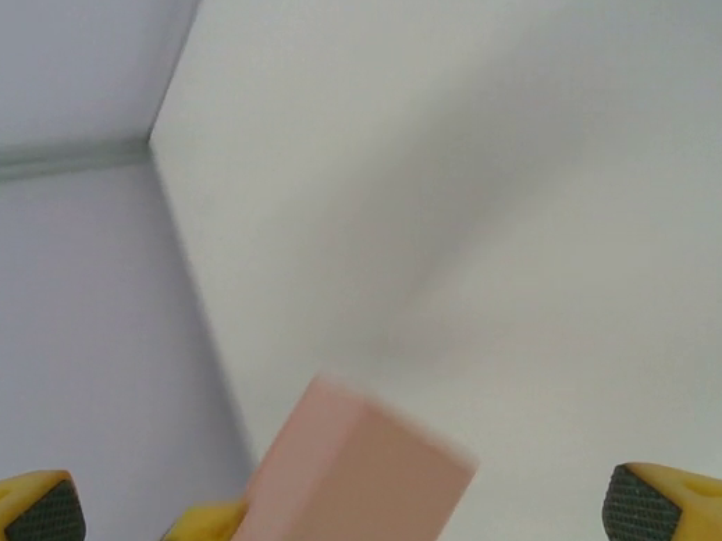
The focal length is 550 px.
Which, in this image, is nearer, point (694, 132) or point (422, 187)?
point (694, 132)

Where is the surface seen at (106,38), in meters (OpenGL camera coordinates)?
(-0.270, 0.247, -0.571)

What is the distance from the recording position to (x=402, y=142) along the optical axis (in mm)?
338

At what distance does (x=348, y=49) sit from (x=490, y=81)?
12.3 cm

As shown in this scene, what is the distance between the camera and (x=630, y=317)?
24.2 cm

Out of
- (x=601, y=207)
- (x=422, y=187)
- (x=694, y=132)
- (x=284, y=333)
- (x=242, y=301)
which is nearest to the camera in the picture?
(x=694, y=132)

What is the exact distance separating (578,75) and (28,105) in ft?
2.099

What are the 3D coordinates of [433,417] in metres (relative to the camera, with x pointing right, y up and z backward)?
(0.051, -0.104, -0.382)

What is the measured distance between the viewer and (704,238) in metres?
0.210

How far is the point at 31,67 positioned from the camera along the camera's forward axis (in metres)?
0.573

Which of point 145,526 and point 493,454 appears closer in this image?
point 493,454

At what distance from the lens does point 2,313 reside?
0.668 meters

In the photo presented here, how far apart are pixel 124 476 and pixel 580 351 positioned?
63.8cm

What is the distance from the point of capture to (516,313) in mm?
297

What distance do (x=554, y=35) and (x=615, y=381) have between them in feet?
0.521

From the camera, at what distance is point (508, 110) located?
27.0cm

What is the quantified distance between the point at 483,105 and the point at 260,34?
0.802 ft

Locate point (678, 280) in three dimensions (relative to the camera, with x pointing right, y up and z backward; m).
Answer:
(0.128, -0.004, -0.222)

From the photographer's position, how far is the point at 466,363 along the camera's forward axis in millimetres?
340

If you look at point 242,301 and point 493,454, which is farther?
point 242,301

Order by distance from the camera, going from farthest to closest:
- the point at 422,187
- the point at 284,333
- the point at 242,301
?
the point at 242,301 → the point at 284,333 → the point at 422,187

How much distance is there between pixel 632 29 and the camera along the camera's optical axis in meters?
0.214

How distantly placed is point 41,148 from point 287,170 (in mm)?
460
